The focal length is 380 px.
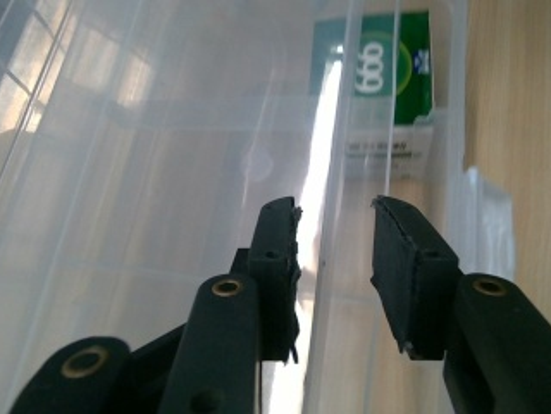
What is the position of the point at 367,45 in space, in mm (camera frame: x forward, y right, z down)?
(232, 58, -102)

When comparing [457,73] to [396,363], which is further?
[396,363]

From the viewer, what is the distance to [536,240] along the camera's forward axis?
9.47 inches

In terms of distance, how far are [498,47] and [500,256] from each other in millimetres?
189

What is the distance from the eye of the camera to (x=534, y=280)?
23.4 centimetres

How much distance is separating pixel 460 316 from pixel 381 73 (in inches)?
7.44

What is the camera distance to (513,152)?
261 millimetres

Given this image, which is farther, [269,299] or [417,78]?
[417,78]

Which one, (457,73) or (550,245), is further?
(550,245)

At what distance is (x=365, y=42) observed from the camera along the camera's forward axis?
0.768ft

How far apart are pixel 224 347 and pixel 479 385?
44 millimetres

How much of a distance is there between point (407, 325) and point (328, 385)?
19.9cm

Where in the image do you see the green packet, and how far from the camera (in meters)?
[400,66], 0.224 meters

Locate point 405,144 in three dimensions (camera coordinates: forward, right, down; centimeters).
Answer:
(22.1, 7.9, -3.8)

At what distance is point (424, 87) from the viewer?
21.3cm

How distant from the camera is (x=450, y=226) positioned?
17.1 cm

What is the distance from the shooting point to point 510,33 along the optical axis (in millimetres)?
289

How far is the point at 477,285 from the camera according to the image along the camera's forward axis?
70 mm
